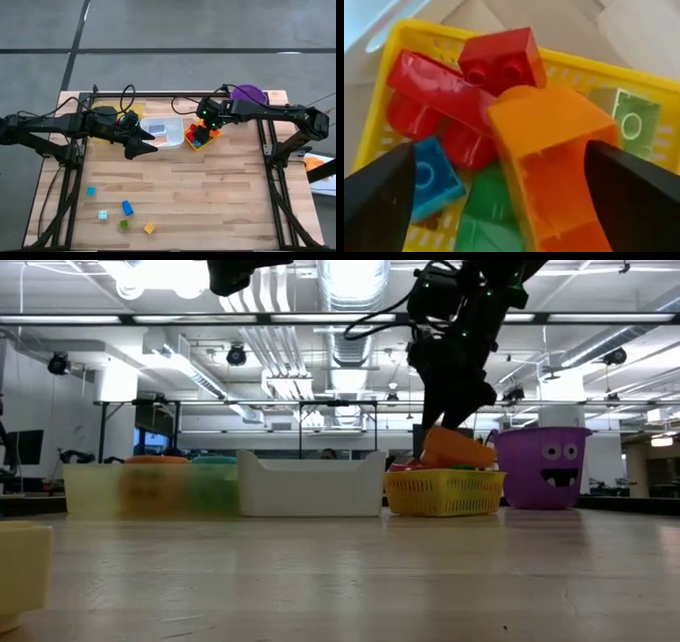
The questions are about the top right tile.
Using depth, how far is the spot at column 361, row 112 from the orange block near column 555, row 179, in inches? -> about 6.4 inches
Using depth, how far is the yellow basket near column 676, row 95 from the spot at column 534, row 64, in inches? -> about 2.8 inches
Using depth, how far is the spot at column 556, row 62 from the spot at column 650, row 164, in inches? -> about 3.4 inches
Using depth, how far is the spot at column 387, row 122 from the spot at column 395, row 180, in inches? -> about 3.8 inches
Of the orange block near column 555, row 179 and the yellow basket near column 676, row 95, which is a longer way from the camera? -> the yellow basket
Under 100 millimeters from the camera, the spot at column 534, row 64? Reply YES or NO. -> NO
